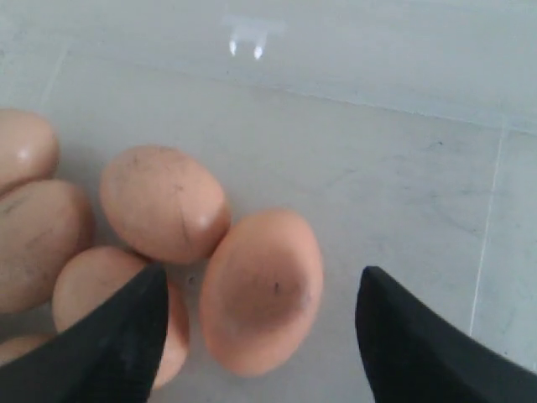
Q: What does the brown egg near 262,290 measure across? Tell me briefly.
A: Looks like 0.041 m.
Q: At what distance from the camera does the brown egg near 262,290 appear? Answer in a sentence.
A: It's about 0.132 m away.
